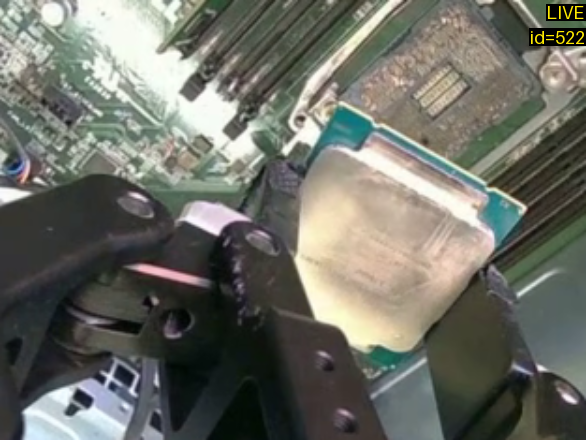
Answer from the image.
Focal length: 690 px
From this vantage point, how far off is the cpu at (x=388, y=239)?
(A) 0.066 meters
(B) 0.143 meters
(B) 0.143 meters
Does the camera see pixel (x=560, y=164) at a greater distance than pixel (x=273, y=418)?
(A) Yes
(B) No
(A) Yes
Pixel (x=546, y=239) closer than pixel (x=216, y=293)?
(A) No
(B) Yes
(A) No
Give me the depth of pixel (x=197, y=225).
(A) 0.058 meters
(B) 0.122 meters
(B) 0.122 meters
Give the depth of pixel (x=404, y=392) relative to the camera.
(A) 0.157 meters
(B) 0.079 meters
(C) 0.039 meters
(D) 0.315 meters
(D) 0.315 meters
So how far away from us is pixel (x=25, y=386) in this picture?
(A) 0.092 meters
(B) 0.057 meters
(A) 0.092 meters
